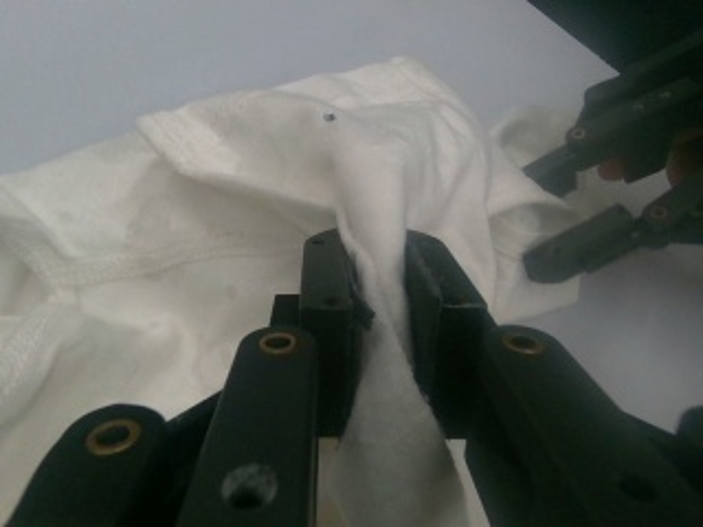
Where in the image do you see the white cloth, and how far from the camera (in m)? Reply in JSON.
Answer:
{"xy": [128, 273], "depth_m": 0.148}

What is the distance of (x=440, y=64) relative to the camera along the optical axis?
284 millimetres

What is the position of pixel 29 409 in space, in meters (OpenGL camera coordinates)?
(-0.081, -0.037, -0.114)

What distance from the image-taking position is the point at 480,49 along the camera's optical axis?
310 millimetres

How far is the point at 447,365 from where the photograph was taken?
0.083 m

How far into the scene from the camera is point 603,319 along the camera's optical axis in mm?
250

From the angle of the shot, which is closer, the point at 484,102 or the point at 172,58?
the point at 172,58

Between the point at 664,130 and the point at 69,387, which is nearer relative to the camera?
the point at 69,387

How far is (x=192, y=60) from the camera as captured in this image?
0.201 meters

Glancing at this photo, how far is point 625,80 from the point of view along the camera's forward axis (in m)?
0.218

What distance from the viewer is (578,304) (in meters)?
0.247

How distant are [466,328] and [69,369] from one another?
0.107 m

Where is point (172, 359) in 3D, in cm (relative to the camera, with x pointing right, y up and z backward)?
(-5.5, -2.9, -14.3)

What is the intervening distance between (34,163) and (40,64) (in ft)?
0.147

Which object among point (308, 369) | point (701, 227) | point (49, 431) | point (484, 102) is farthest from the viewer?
point (484, 102)

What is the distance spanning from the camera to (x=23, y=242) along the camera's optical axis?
13.0cm

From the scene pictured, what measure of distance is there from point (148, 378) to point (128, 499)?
9.5 centimetres

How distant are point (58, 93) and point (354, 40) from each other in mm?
151
